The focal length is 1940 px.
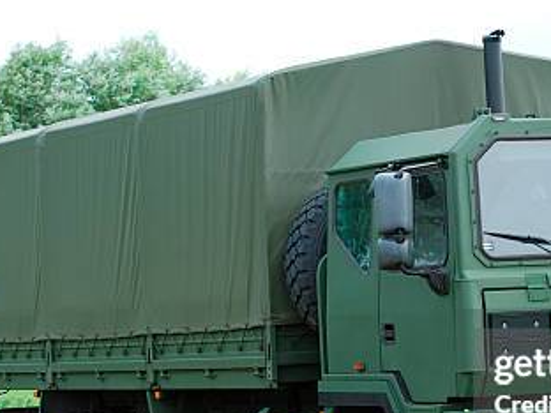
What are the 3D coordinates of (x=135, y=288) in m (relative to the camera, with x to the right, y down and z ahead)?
(-1.09, 0.64, 15.08)

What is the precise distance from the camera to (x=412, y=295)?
1125cm

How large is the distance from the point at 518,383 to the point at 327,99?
3.16 metres

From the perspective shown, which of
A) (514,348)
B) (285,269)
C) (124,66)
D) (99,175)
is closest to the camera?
(514,348)

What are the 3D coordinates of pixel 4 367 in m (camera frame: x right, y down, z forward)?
(-2.42, 1.45, 17.49)

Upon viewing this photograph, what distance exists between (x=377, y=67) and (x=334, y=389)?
2.39 metres

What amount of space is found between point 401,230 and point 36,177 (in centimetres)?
691

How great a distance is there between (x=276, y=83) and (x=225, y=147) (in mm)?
748

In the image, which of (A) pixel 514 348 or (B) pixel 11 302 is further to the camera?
(B) pixel 11 302

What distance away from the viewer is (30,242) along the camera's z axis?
675 inches

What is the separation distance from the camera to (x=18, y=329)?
17.2m

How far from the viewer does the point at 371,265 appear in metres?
11.7

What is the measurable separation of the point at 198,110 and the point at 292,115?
46.4 inches

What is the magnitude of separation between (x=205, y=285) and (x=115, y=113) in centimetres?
221

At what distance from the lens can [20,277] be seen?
17.3 m

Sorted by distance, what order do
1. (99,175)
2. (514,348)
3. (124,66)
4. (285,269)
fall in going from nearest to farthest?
1. (514,348)
2. (285,269)
3. (99,175)
4. (124,66)

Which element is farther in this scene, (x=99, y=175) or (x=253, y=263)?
(x=99, y=175)

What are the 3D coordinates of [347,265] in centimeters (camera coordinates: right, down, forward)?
(44, 37, 1204)

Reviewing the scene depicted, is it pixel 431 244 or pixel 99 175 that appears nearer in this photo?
pixel 431 244

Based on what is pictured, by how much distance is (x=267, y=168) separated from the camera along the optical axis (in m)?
13.0

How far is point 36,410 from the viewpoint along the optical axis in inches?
697

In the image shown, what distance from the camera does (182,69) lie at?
51411 millimetres

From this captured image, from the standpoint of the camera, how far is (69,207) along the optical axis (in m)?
16.4
